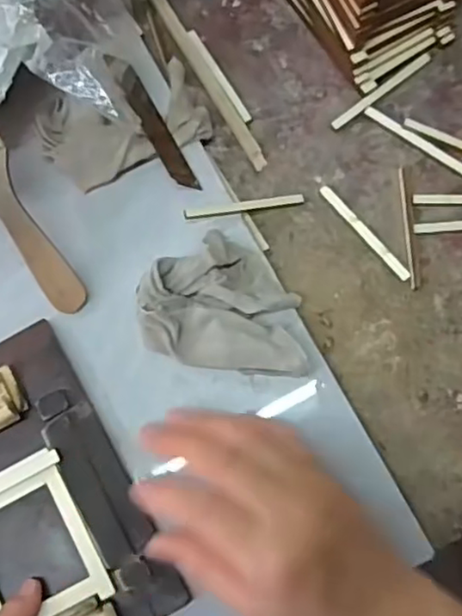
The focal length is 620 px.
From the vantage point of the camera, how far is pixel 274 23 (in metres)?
0.445

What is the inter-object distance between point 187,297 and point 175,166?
85mm

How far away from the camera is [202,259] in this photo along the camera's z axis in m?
0.368

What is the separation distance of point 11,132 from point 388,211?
9.93 inches

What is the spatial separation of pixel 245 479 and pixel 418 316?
0.169 meters

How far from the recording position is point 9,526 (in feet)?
1.141

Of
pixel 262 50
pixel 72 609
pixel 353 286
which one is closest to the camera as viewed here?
pixel 72 609

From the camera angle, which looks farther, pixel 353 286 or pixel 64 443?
pixel 353 286

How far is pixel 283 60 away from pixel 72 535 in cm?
33.7

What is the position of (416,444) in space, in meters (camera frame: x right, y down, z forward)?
(0.110, 0.083, 0.378)

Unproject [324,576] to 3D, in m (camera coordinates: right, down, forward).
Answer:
(0.042, 0.122, 0.276)

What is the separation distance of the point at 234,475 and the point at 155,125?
22.9 centimetres

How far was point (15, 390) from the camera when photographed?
359mm

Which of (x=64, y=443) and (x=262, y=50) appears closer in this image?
(x=64, y=443)

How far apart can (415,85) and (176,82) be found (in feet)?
0.519

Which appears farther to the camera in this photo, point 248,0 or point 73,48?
point 248,0

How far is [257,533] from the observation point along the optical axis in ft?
0.905

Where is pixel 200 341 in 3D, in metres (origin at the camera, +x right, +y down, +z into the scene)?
(-0.019, 0.021, 0.373)

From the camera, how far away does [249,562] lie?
27.5 centimetres

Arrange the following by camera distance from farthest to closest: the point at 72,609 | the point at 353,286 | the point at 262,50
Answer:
the point at 262,50 → the point at 353,286 → the point at 72,609

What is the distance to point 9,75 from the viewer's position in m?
0.353

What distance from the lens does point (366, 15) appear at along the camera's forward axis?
37.6 centimetres

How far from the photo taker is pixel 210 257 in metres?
0.367
